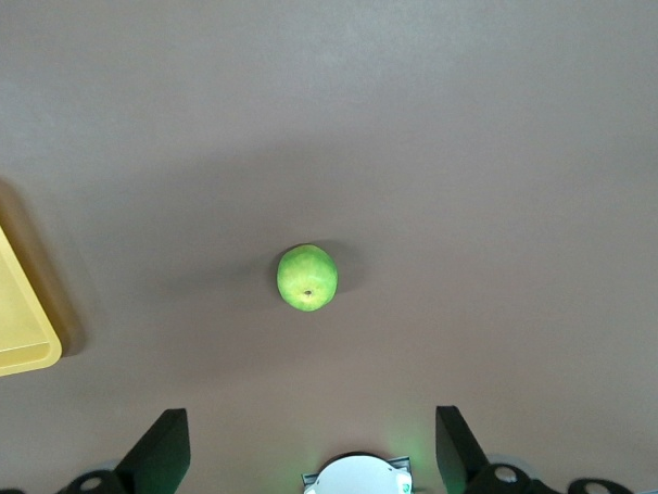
Question: With a tolerance of 0.44 in, is the gripper pointed at the green apple at <307, 271>?
Answer: no

Question: From the tips of the fingers, how far forward along the approach axis is the green apple at <307, 271> (inches)? No need to be exact.
Answer: 14 in

